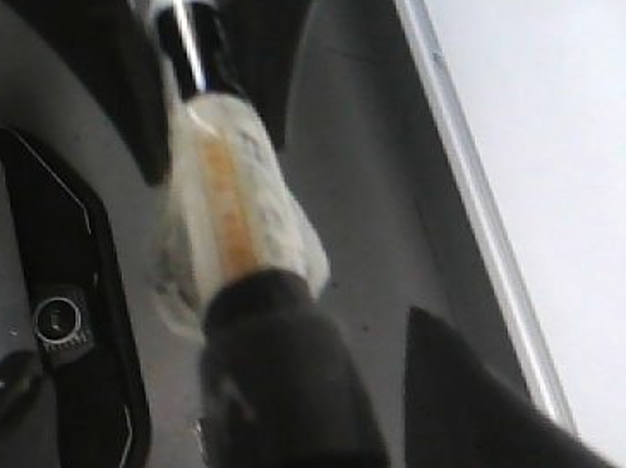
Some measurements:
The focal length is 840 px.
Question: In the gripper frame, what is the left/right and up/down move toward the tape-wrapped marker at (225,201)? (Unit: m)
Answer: 0.002 left / 0.023 up

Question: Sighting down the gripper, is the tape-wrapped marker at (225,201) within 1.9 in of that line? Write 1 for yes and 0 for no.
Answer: 1

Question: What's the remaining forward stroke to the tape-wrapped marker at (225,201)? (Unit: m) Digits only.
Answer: 0.020

